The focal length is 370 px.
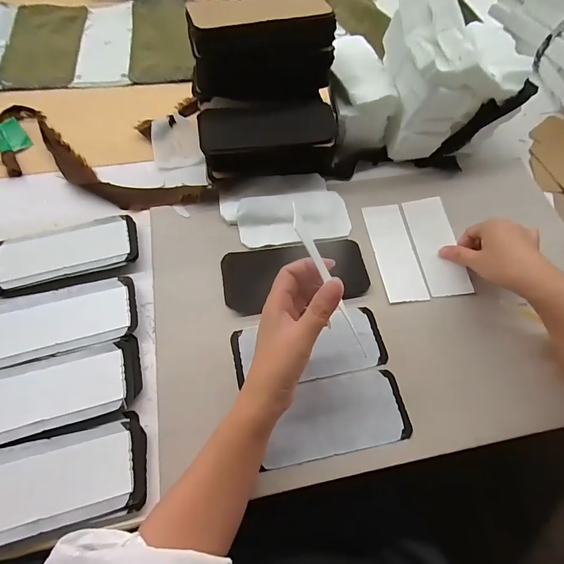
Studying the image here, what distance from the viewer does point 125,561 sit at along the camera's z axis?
0.25 m

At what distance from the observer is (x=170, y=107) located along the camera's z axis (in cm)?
57.0

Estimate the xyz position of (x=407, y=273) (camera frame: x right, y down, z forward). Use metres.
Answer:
(0.157, -0.011, 0.456)

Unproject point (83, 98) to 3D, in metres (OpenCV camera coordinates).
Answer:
(-0.316, -0.291, 0.580)

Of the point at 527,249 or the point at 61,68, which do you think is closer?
the point at 527,249

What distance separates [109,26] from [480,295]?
0.76m

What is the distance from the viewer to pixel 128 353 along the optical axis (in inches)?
15.11

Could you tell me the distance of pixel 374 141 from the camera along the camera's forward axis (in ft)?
1.75

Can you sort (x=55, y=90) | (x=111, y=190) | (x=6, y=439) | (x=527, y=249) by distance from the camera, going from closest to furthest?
(x=6, y=439) → (x=527, y=249) → (x=111, y=190) → (x=55, y=90)

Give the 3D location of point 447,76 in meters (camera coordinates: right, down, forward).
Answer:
(0.195, -0.242, 0.430)

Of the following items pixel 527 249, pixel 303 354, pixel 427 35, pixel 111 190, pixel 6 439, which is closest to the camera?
pixel 303 354

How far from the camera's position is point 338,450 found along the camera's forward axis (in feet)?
1.16

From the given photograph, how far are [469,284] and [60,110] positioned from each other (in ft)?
2.10

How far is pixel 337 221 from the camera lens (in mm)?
488

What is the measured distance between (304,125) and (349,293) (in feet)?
0.82

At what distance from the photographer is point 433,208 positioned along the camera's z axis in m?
0.50

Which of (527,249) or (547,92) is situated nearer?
(527,249)

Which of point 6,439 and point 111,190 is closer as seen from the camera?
point 6,439

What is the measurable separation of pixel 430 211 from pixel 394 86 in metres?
0.18

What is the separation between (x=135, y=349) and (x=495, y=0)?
0.87 m

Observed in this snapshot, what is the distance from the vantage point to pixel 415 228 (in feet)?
1.60

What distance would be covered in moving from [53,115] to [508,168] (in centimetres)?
69.3

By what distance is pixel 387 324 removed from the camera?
1.381 feet
